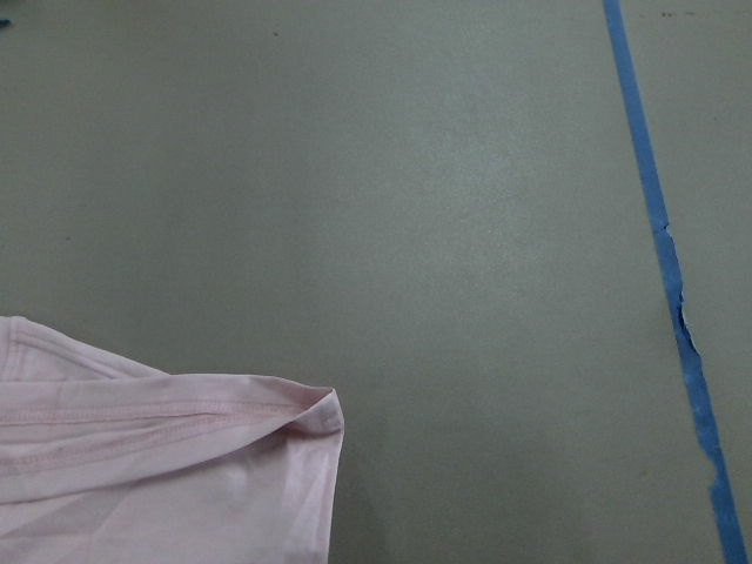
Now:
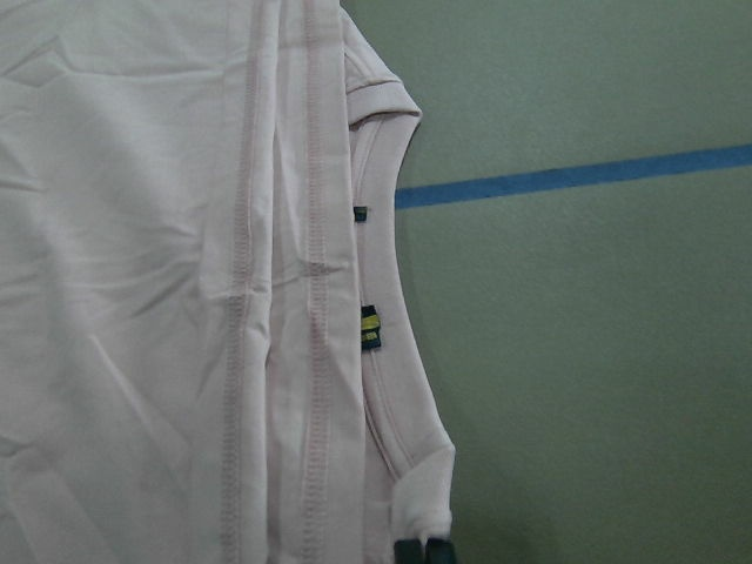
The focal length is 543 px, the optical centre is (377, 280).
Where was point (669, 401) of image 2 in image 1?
out of view
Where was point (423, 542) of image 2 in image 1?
out of view
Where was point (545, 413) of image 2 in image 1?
out of view
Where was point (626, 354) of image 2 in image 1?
out of view
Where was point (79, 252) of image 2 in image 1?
out of view
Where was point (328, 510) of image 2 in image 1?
out of view
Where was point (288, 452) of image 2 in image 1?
out of view
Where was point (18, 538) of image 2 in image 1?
out of view
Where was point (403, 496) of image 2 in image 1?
out of view
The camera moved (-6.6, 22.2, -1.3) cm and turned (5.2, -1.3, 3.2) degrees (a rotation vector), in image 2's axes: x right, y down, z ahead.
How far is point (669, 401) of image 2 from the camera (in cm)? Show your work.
In image 1: out of view, so can't triangulate
Depth by eye ~ 18.7 cm
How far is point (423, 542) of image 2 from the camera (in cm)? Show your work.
In image 1: out of view, so can't triangulate
Depth by eye ~ 15.2 cm
